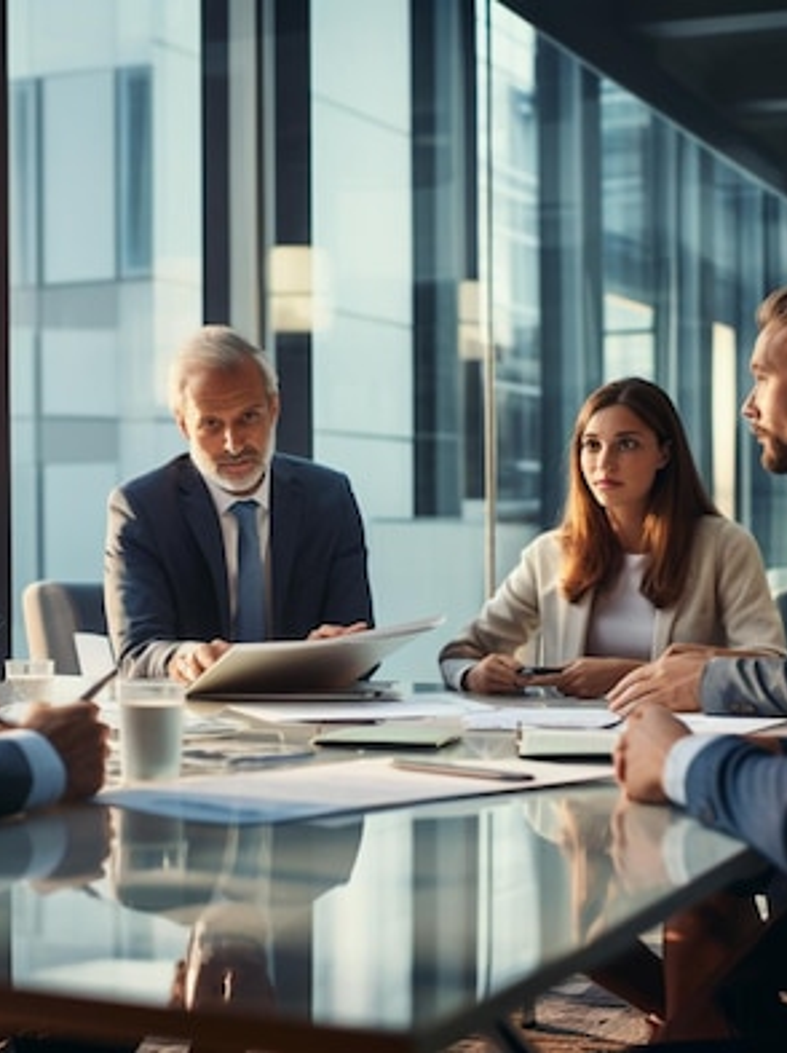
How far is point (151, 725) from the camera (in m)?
2.129
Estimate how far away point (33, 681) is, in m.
2.590
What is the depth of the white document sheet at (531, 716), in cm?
278.7
